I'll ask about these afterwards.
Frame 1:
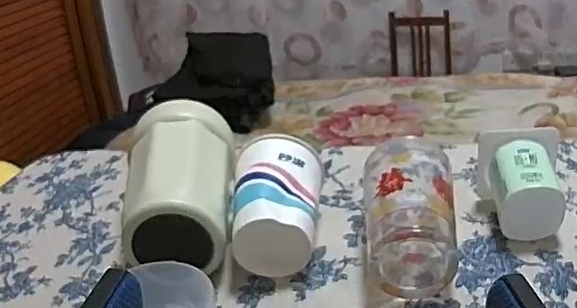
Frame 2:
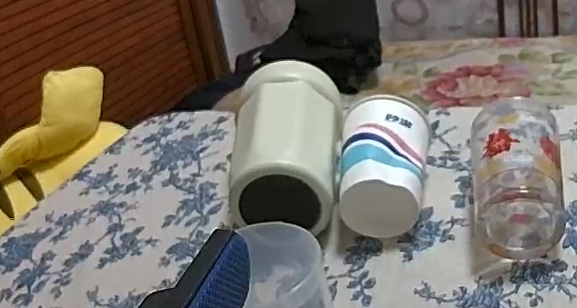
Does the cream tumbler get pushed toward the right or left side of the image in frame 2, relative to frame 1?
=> Right.
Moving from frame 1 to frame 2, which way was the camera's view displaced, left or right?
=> Left.
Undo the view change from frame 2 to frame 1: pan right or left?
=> Left.
